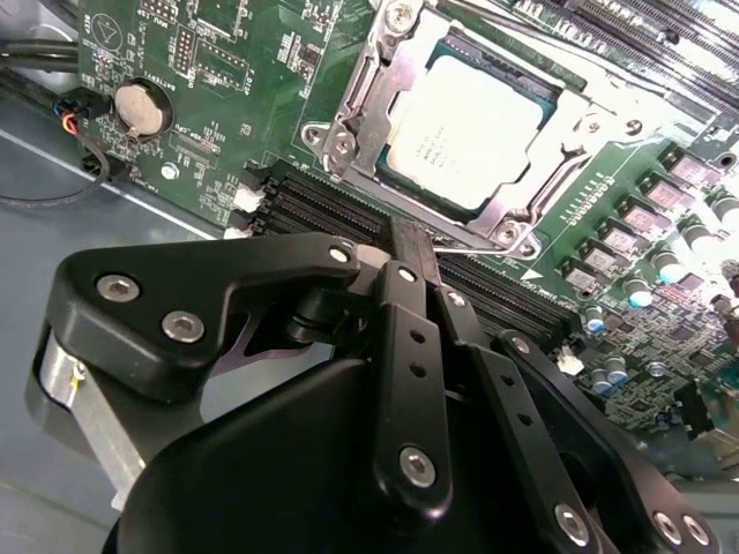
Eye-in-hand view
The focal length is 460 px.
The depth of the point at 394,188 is 7 in.
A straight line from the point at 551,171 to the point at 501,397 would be 4 in long.
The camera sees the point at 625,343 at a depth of 8 in.
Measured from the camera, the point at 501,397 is 3 in away.
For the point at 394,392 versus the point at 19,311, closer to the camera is the point at 394,392.
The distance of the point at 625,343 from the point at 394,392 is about 6 in.
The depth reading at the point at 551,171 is 6 in.
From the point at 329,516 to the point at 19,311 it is 6 in.
